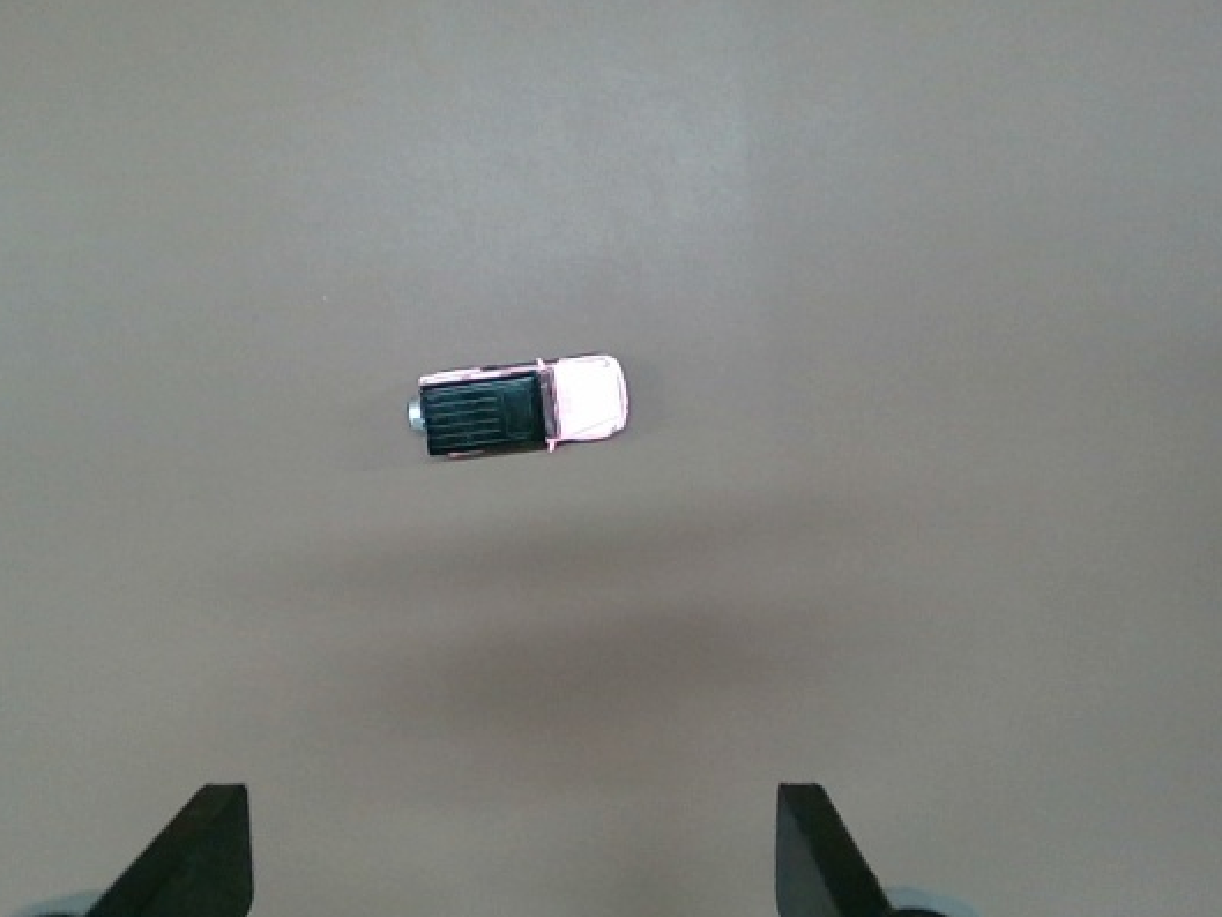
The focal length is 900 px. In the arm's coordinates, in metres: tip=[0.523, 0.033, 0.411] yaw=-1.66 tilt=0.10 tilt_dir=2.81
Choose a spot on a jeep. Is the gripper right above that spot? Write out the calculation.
Jeep: at (520, 407)
Spot straight below the gripper: (571, 443)
Error right in the image ≈ -0.029 m
Error up in the image ≈ 0.026 m
Image right, in the arm's axes = (cos(yaw), sin(yaw)) = (cos(-1.66), sin(-1.66)) = (-0.089, -0.996)
Image up, in the arm's axes = (-sin(yaw), cos(yaw)) = (0.996, -0.089)
Move = error right × image right + error up × image up = -0.029 × (-0.089, -0.996) + 0.026 × (0.996, -0.089) = (0.028, 0.027) m
New position = tip + move = (0.523, 0.033) + (0.028, 0.027) = (0.551, 0.060) m
Distance to move = √(0.028² + 0.027²) = 0.039 m
Lined up (within 0.02 m)? 0.039 ≥ 0.02, so no
